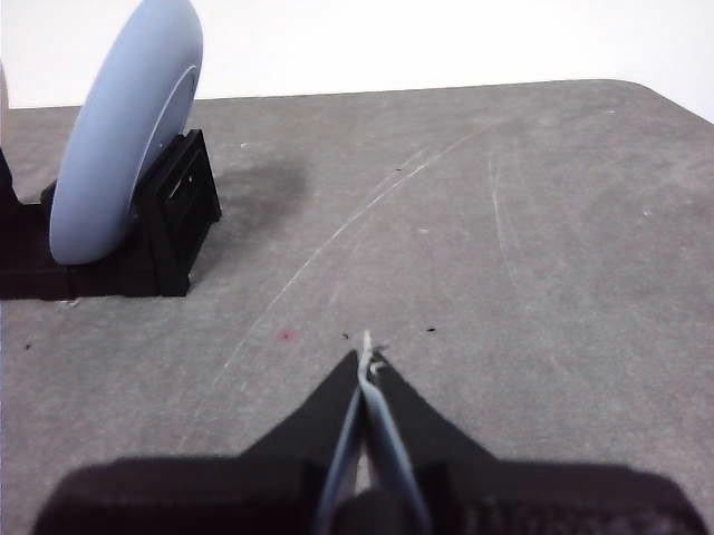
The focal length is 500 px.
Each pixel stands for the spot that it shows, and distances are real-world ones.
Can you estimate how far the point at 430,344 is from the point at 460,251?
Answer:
108 mm
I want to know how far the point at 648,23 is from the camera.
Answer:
703 mm
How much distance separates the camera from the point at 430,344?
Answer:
304 mm
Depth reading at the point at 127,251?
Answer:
338 mm
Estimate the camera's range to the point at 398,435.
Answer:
86 mm
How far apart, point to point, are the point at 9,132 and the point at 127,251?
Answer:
457 mm
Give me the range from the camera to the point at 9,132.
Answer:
645 mm
